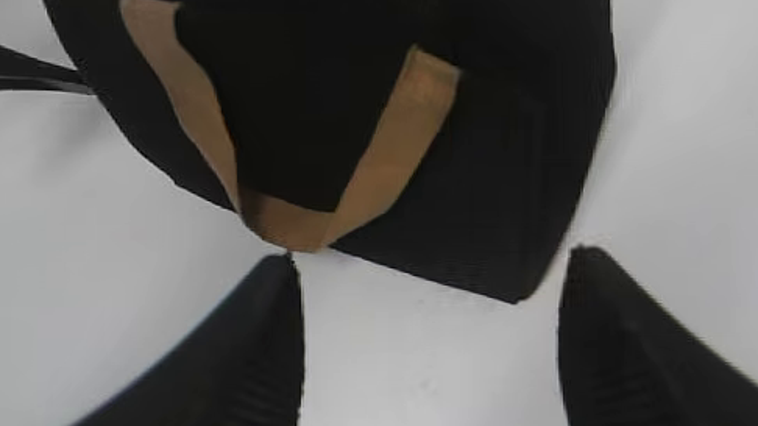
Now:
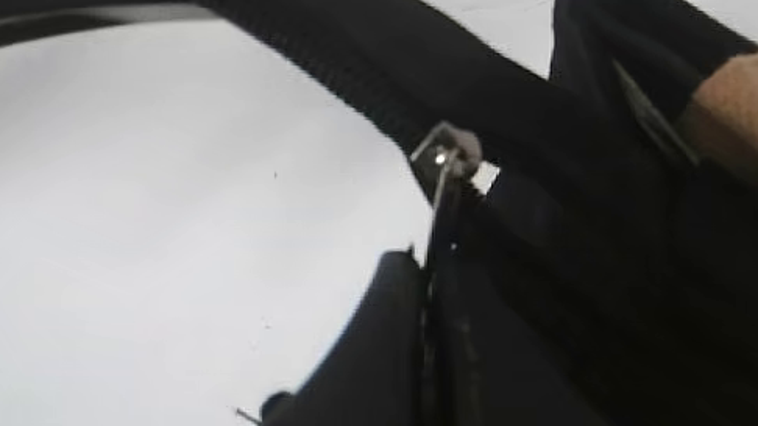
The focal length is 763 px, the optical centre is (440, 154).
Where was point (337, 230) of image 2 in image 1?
hidden
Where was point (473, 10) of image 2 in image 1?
out of view
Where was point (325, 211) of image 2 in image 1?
hidden
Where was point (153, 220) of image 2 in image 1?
[9, 112]
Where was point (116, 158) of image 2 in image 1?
out of view
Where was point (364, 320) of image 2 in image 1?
on the gripper
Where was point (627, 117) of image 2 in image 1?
out of view
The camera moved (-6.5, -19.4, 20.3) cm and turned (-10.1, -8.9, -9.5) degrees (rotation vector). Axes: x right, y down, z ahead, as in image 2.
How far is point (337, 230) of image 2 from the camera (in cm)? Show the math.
Same point in image 1: hidden, so can't triangulate
Depth by eye: about 32.7 cm
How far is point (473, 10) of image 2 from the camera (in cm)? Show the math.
Same point in image 1: out of view, so can't triangulate
Depth by eye: about 33.4 cm
